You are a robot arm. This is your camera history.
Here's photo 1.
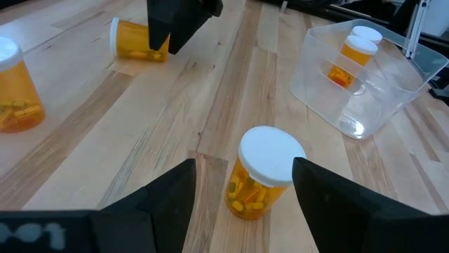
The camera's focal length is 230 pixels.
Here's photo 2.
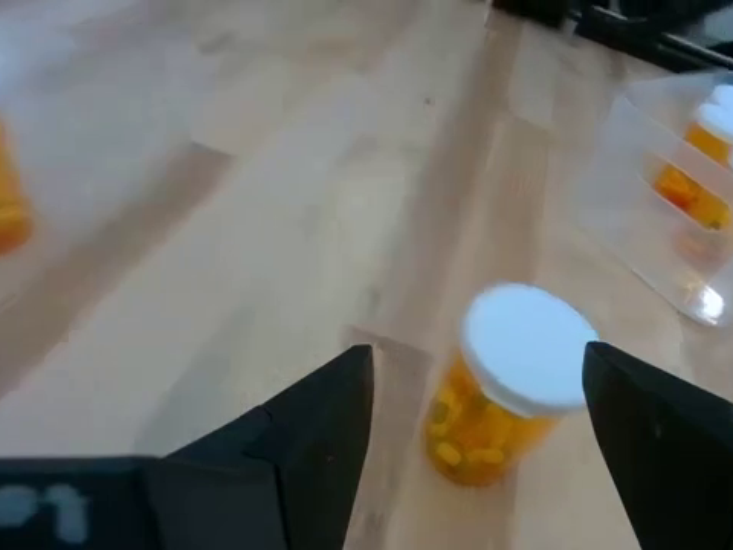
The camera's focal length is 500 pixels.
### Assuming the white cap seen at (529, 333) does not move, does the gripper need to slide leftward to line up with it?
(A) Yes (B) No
(B)

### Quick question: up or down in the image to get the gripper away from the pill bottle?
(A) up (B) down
(A)

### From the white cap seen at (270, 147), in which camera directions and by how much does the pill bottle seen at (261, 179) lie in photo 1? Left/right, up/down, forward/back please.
Left by 0.008 meters / down by 0.019 meters / back by 0.013 meters

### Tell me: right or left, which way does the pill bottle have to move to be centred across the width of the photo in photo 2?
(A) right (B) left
(B)

